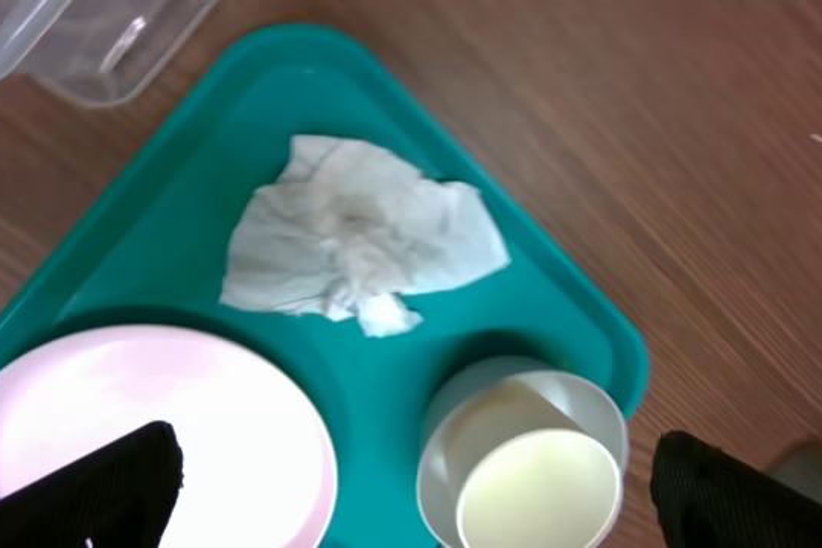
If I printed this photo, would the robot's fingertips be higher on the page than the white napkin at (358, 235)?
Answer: no
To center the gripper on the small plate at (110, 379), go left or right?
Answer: left
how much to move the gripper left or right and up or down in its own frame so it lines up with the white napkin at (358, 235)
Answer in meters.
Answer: 0.030 left, 0.020 down
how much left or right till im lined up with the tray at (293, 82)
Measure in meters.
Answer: 0.060 left
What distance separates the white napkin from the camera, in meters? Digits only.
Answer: 0.252
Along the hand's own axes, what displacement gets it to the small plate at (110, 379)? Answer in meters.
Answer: 0.155 left, 0.084 down, 0.128 forward
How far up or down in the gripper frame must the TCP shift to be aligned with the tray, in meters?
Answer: 0.051 up
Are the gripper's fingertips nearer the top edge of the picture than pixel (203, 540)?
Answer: yes
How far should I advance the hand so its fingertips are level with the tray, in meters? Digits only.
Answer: 0.182
